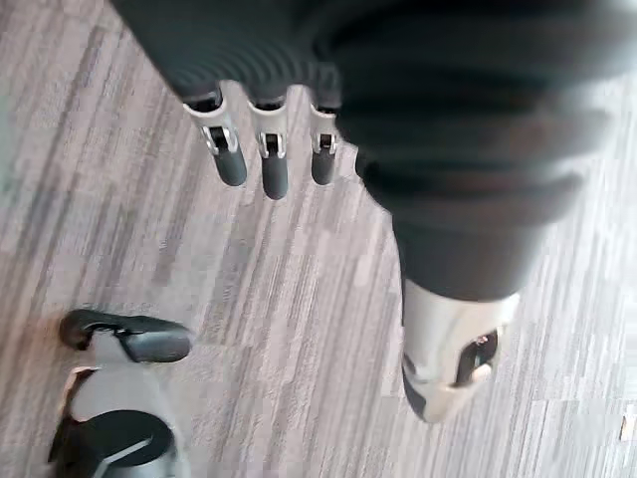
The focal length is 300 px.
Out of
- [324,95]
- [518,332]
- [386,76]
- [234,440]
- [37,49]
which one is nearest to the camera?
[386,76]

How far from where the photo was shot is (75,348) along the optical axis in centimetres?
50.2

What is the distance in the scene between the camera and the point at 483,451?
963mm

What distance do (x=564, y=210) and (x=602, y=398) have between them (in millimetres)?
1771

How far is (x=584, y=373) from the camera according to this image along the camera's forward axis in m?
1.203

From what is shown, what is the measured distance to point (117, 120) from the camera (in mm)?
530

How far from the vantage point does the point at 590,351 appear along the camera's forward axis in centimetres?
121.8

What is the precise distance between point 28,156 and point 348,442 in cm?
86.8

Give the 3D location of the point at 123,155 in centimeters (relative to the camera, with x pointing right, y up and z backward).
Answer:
(-35.6, 16.4, -53.5)

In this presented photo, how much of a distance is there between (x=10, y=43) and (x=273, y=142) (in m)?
0.629

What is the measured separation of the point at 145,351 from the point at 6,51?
1.726 feet

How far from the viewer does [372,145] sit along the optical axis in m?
0.060

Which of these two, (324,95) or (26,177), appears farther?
(26,177)

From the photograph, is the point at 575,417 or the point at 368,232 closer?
the point at 368,232

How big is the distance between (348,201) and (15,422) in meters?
0.723

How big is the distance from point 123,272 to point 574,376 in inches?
60.54

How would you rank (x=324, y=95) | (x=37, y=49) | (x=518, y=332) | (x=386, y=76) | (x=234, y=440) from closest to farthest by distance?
(x=386, y=76)
(x=324, y=95)
(x=37, y=49)
(x=234, y=440)
(x=518, y=332)

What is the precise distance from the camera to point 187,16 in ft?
0.174

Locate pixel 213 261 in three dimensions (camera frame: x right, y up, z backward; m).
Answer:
(-0.224, -0.025, -0.601)

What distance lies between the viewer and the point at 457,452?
91.7 centimetres

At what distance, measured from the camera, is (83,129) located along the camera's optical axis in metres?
0.511

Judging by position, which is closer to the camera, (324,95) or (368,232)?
(324,95)

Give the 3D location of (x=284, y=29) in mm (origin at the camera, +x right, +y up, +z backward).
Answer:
(-7, 39, -54)
